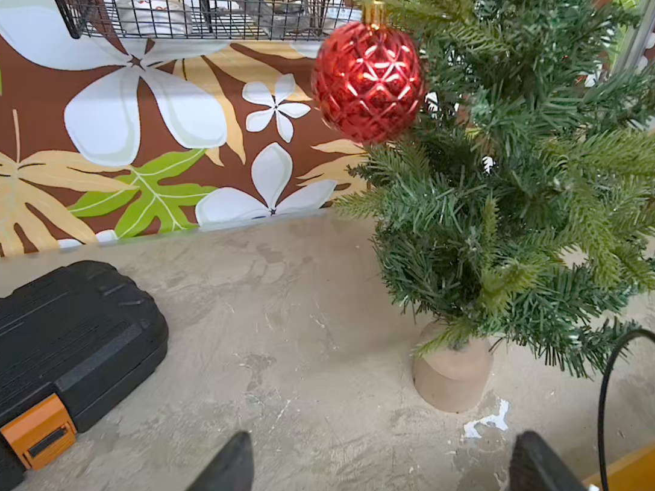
Would you mind estimating how wide the glossy faceted red bauble is (mm)? -> Approx. 54 mm
Estimate the distance between the camera and the glossy faceted red bauble. Use mm. -> Approx. 185 mm
